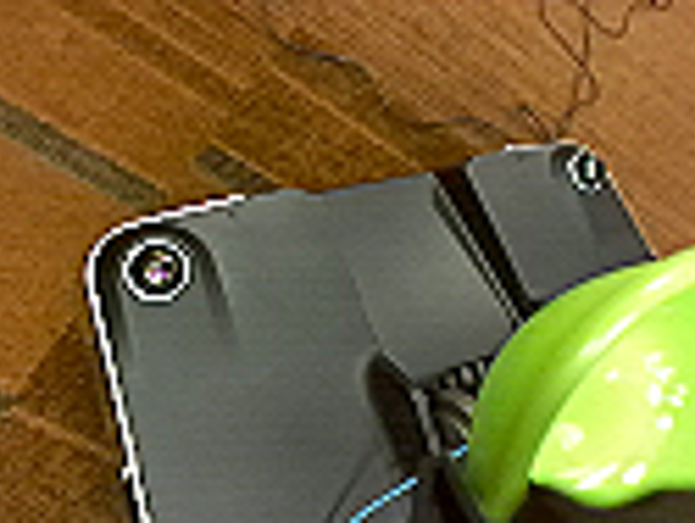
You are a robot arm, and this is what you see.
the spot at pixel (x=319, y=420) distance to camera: 17.7 inches.
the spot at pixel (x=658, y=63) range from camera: 46.5 inches.
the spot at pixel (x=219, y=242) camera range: 18.6 inches.
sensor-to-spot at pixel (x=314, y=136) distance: 34.2 inches.
